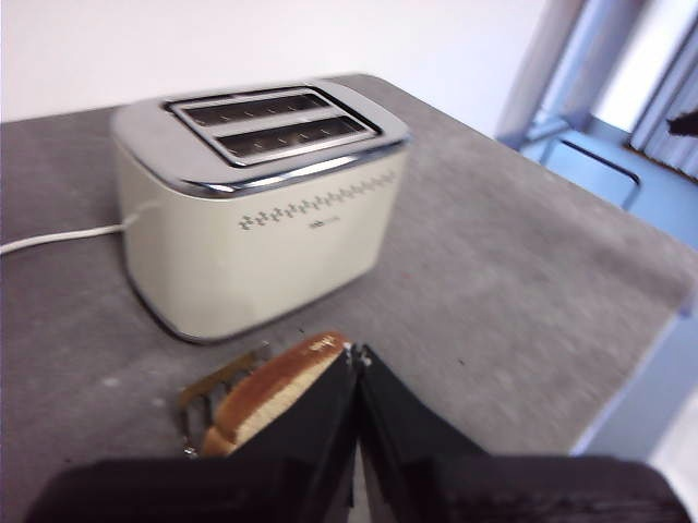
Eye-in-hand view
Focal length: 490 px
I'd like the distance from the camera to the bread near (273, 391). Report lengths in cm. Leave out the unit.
27.7
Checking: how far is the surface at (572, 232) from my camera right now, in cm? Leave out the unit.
75.6
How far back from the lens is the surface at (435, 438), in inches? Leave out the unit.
3.3
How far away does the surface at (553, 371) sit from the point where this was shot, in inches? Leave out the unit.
20.6
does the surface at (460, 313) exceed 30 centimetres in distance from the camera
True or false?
True.
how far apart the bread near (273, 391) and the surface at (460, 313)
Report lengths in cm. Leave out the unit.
33.1
